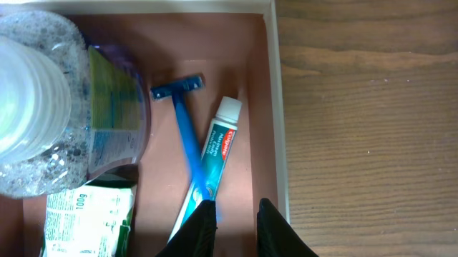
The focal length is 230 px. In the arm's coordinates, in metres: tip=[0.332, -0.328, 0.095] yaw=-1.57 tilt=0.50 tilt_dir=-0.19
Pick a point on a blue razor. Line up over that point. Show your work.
Blue razor: at (184, 135)
Going straight down, the gripper lands at: (218, 176)
Error right in the image ≈ -0.026 m
Error up in the image ≈ 0.031 m
Image right, in the arm's axes = (cos(yaw), sin(yaw)) = (cos(-1.57), sin(-1.57)) = (0.001, -1.000)
Image up, in the arm's axes = (-sin(yaw), cos(yaw)) = (1.000, 0.001)
Move = error right · image right + error up · image up = -0.026 · (0.001, -1.000) + 0.031 · (1.000, 0.001) = (0.031, 0.026) m
New position = tip + move = (0.332, -0.328) + (0.031, 0.026) = (0.363, -0.302) m
Length of the move = √(0.031² + 0.026²) = 0.040 m
Lined up to begin with (within 0.02 m)? 0.040 ≥ 0.02, so no
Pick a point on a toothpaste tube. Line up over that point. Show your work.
Toothpaste tube: at (220, 149)
Going straight down, the gripper lands at: (218, 176)
Error right in the image ≈ 0.001 m
Error up in the image ≈ 0.021 m
Image right, in the arm's axes = (cos(yaw), sin(yaw)) = (cos(-1.57), sin(-1.57)) = (0.001, -1.000)
Image up, in the arm's axes = (-sin(yaw), cos(yaw)) = (1.000, 0.001)
Move = error right · image right + error up · image up = 0.001 · (0.001, -1.000) + 0.021 · (1.000, 0.001) = (0.021, -0.001) m
New position = tip + move = (0.332, -0.328) + (0.021, -0.001) = (0.353, -0.329) m
Length of the move = √(0.021² + (-0.001)²) = 0.021 m
Lined up to begin with (within 0.02 m)? 0.021 ≥ 0.02, so no
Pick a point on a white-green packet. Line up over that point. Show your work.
White-green packet: at (85, 218)
Going straight down, the gripper lands at: (218, 176)
Error right in the image ≈ -0.091 m
Error up in the image ≈ -0.027 m
Image right, in the arm's axes = (cos(yaw), sin(yaw)) = (cos(-1.57), sin(-1.57)) = (0.001, -1.000)
Image up, in the arm's axes = (-sin(yaw), cos(yaw)) = (1.000, 0.001)
Move = error right · image right + error up · image up = -0.091 · (0.001, -1.000) + (-0.027) · (1.000, 0.001) = (-0.027, 0.091) m
New position = tip + move = (0.332, -0.328) + (-0.027, 0.091) = (0.305, -0.237) m
Length of the move = √((-0.027)² + 0.091²) = 0.095 m
Lined up to begin with (within 0.02 m)? 0.095 ≥ 0.02, so no
